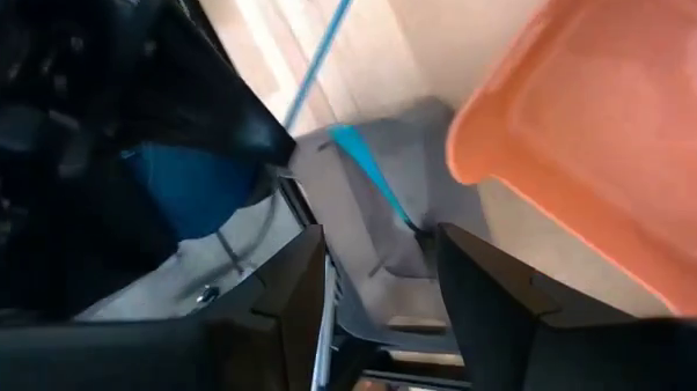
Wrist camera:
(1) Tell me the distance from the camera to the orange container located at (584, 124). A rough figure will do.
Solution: 25 cm
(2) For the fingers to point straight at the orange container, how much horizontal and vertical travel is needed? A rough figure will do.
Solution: right by 15 cm, up by 0 cm
